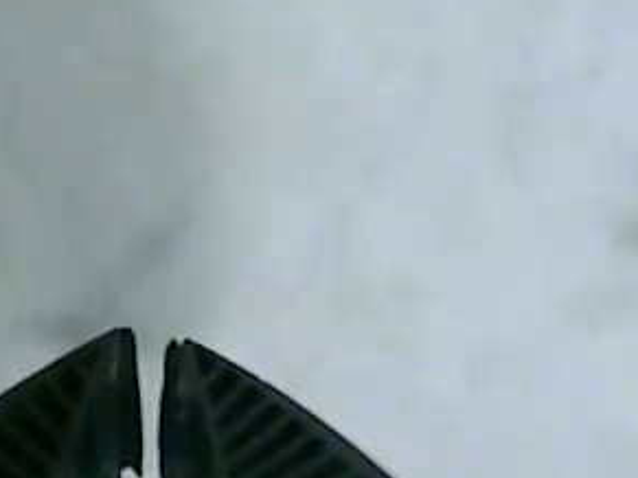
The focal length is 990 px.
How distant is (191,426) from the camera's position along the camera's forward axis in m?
0.11

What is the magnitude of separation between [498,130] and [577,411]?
0.132ft

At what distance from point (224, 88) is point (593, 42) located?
4.2cm

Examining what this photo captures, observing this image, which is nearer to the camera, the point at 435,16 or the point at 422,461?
the point at 435,16

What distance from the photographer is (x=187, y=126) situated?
0.377ft

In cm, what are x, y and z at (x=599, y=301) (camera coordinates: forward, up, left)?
(13.0, -0.8, -3.5)

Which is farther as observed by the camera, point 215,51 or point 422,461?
point 422,461

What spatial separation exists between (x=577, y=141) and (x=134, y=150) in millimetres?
52

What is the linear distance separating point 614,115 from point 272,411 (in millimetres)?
53

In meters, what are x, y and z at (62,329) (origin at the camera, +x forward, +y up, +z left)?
(0.122, -0.012, 0.032)

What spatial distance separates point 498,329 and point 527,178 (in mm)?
20

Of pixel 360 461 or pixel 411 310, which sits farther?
pixel 411 310

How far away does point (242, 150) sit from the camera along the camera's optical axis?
4.60 inches

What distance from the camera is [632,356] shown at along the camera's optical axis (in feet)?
0.44

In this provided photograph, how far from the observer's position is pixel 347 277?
0.12 meters

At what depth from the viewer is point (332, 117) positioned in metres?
0.12

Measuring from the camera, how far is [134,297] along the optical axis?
0.400ft

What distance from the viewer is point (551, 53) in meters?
0.12

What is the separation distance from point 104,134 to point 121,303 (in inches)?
0.86

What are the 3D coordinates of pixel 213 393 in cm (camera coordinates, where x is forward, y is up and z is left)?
(11.2, -1.8, 1.2)

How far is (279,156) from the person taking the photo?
11.8cm
